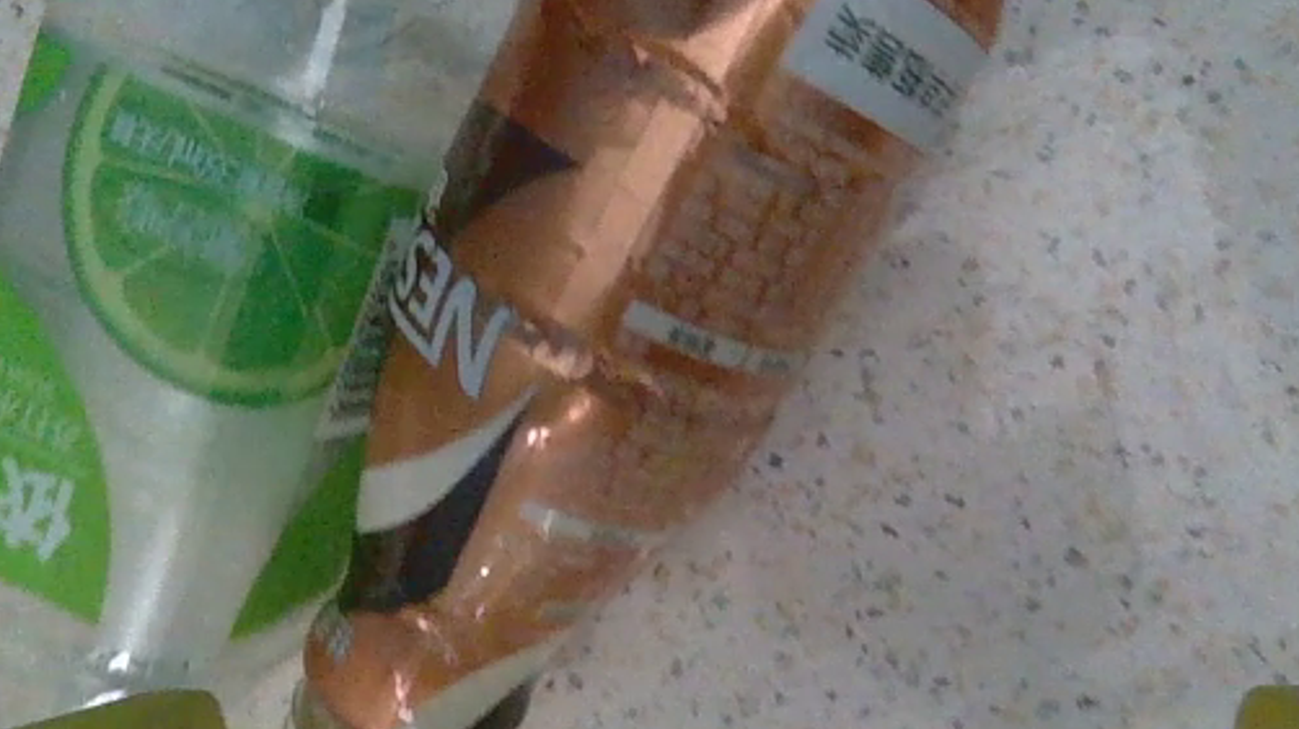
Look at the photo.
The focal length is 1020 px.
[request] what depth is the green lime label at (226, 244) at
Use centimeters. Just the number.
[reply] 13.0
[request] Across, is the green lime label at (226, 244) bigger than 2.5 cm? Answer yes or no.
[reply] yes
